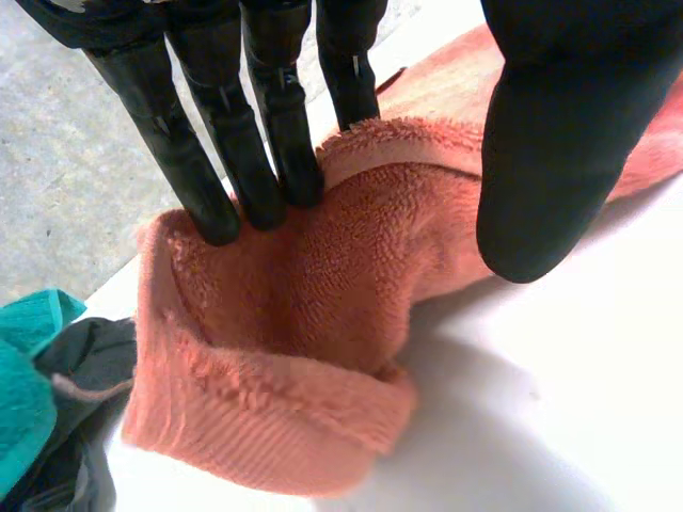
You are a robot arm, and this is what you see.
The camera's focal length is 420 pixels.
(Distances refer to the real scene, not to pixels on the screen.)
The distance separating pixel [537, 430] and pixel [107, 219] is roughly 61.7 centimetres.
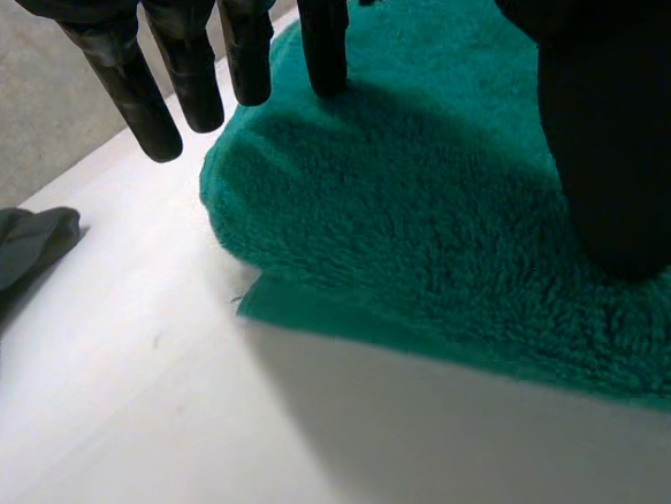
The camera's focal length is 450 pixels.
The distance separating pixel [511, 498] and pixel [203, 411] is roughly 10.9 centimetres.
